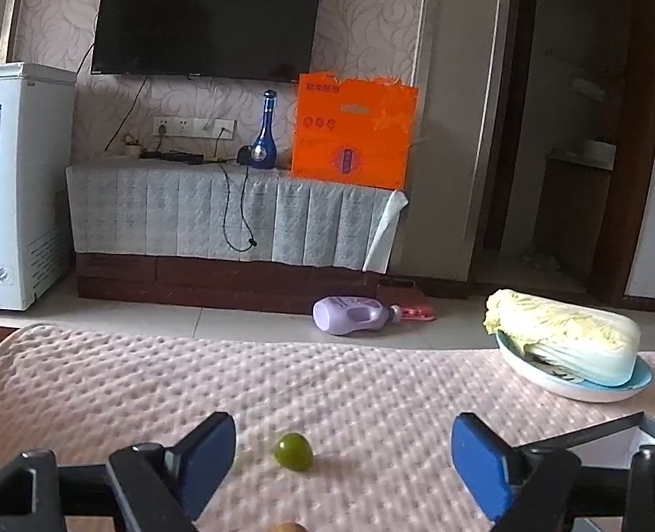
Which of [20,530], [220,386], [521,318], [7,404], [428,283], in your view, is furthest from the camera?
[428,283]

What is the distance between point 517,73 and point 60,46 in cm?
290.8

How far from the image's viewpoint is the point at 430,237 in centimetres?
225.8

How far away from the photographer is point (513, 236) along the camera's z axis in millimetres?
3585

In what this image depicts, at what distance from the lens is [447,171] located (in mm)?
2180

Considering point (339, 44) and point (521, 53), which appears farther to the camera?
point (521, 53)

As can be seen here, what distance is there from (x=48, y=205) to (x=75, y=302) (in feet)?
1.258

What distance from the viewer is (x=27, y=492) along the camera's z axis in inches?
3.11

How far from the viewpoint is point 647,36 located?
2.185 m

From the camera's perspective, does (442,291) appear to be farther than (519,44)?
No

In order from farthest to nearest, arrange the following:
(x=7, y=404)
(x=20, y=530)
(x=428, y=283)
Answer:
(x=428, y=283), (x=7, y=404), (x=20, y=530)

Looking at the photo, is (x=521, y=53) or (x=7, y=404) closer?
(x=7, y=404)

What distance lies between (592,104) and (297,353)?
3731 millimetres

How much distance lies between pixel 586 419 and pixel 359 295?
1437 mm

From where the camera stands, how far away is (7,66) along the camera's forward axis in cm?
128.4

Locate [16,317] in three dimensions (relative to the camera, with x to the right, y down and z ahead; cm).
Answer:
(-109.4, 15.9, 151.8)

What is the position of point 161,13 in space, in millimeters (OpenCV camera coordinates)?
(-687, -1052, 1817)

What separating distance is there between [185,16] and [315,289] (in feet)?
4.083

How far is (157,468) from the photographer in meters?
0.093

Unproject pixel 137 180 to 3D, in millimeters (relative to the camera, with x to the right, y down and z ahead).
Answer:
(-667, -307, 1671)

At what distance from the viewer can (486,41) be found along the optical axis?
204.4 centimetres

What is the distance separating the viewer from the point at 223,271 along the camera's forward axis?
5.865ft

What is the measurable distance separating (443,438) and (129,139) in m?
2.000
